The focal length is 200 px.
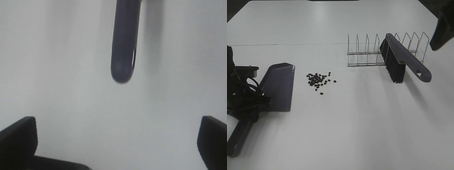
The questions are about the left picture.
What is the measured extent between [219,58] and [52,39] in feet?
0.97

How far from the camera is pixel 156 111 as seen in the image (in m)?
0.36

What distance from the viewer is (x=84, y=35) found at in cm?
36.3

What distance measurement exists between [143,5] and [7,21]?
0.25m

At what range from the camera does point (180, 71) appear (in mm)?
347

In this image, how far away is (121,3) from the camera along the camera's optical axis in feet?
0.74

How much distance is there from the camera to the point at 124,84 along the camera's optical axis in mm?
361

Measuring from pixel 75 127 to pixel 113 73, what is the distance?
187 millimetres

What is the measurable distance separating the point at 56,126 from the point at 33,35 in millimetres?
175

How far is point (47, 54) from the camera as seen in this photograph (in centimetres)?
37.5

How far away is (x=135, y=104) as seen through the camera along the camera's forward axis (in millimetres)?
362

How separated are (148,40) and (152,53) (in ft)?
0.08

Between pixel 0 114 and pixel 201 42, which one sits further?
pixel 0 114

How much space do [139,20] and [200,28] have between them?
0.337 feet

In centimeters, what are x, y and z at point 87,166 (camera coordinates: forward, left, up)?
(38.5, 4.9, -15.3)

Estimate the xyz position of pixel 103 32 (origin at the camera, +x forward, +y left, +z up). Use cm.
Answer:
(35.8, 1.7, 9.3)

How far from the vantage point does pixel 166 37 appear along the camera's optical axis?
345 mm

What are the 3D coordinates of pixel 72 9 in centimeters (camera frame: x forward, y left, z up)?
(36.2, 7.5, 13.6)

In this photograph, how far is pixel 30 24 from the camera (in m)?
0.37
